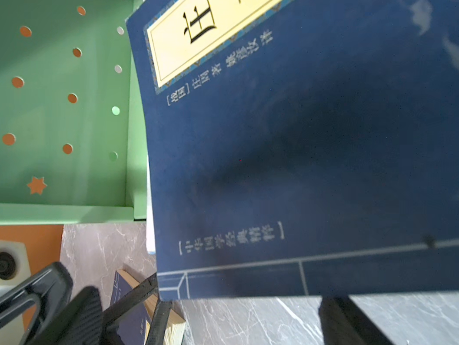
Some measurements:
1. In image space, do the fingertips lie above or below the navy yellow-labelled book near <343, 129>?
Below.
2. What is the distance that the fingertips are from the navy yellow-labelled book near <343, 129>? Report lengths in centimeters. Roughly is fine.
About 7 centimeters.
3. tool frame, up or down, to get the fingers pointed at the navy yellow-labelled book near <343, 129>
Up.
